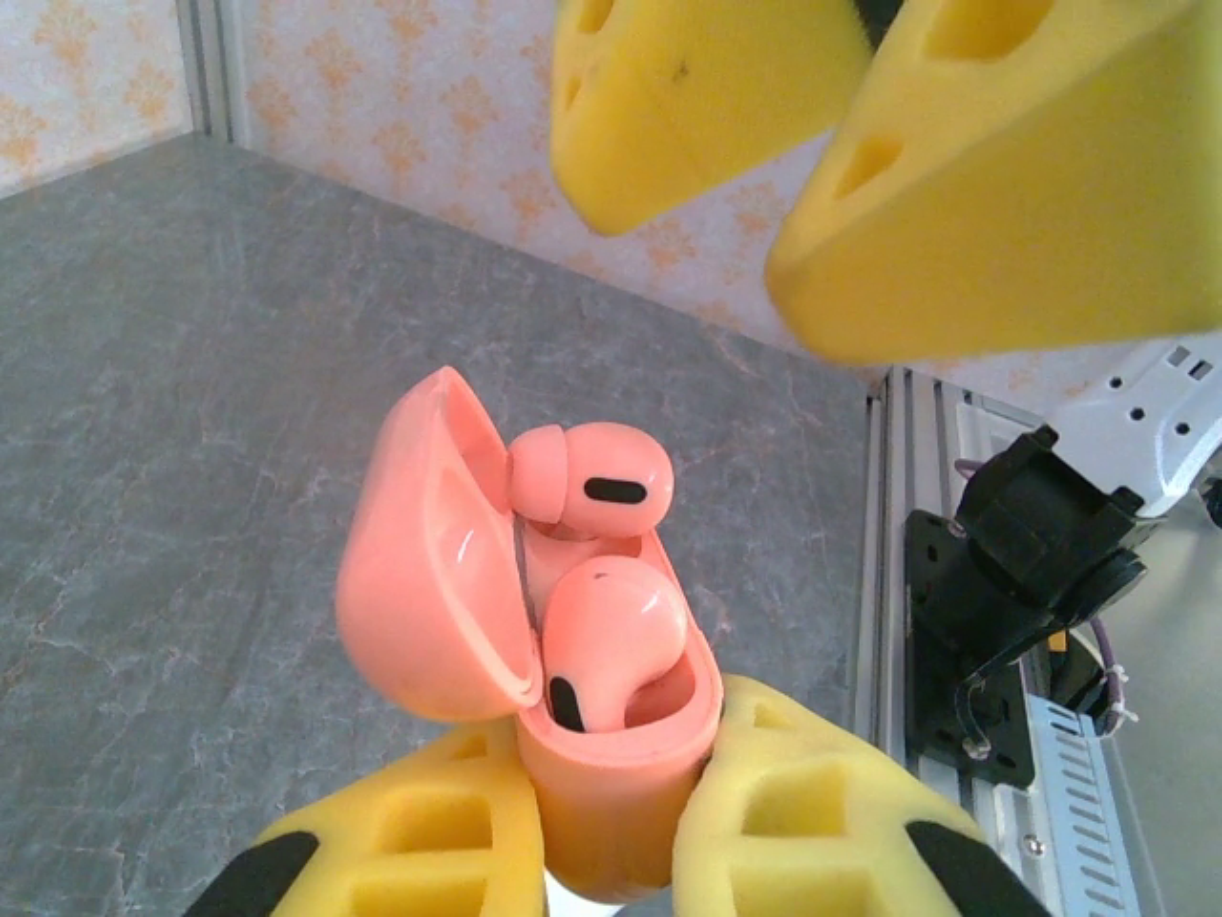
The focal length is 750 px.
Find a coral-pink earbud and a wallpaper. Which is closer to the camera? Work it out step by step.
Coral-pink earbud: pixel (600, 478), depth ≈ 8.9 cm
Wallpaper: pixel (90, 67), depth ≈ 63.5 cm
Depths: 8.9 < 63.5
Closer to the camera: coral-pink earbud
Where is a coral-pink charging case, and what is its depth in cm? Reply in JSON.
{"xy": [430, 606], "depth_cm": 6.5}
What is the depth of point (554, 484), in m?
0.088
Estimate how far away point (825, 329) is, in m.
0.074
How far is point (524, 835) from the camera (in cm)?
6.4
